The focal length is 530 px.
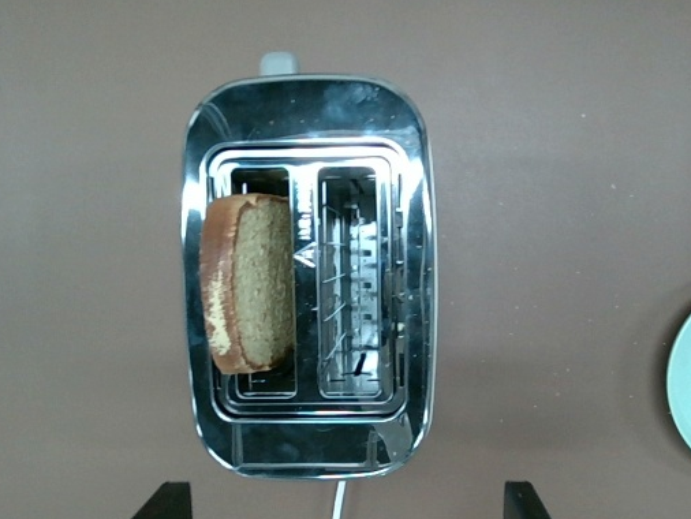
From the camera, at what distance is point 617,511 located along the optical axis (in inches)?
18.92

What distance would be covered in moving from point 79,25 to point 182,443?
0.41 meters

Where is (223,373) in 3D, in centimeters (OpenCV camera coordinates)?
(-6.8, 6.4, 29.8)

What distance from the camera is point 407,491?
0.50m

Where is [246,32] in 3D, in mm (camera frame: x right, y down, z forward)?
(-90, -209, 508)

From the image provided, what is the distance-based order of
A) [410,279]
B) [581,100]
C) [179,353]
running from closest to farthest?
[410,279], [581,100], [179,353]

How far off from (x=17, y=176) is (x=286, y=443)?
1.294 ft

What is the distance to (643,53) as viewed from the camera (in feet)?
1.55

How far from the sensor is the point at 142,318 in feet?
1.71

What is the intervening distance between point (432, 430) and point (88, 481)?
34.6 centimetres

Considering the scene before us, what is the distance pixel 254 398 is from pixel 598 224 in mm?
351

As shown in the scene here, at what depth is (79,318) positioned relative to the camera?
1.726ft

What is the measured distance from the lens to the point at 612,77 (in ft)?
1.56

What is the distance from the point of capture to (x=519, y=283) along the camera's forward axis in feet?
1.60

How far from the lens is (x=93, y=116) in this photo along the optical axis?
0.52m

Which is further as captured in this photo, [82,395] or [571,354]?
[82,395]

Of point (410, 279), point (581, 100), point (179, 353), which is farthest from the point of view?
point (179, 353)

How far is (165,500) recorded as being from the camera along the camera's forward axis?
5.36 inches

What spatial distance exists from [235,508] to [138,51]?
447 mm

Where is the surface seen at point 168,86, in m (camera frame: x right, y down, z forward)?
(-0.164, -0.160, 0.515)

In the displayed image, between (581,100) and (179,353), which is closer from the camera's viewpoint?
(581,100)

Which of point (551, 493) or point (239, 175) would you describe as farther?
point (551, 493)

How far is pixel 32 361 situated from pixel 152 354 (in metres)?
0.12
